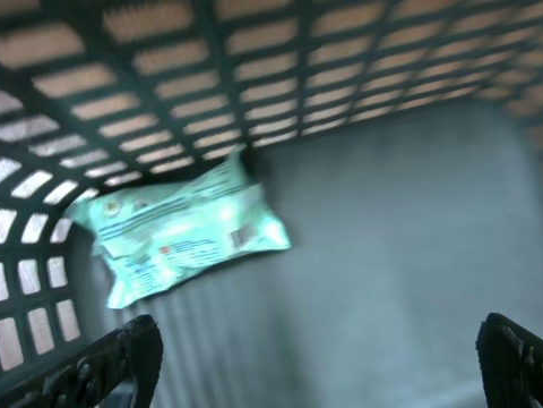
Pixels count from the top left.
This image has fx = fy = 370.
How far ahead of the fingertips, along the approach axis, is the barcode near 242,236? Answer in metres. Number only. 0.14
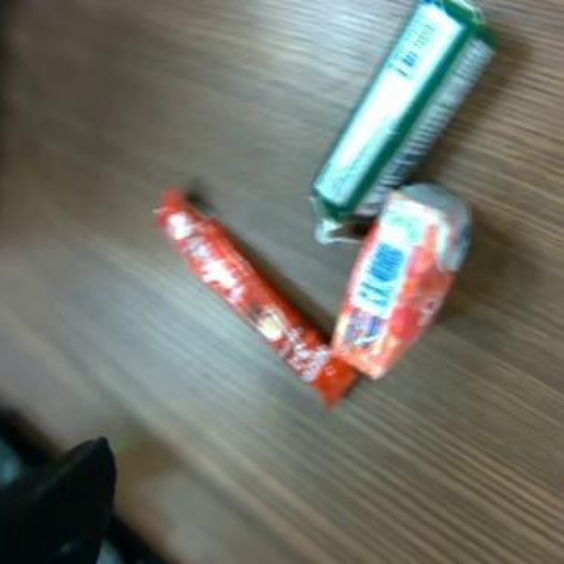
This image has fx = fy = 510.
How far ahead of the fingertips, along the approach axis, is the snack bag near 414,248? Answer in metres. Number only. 0.10
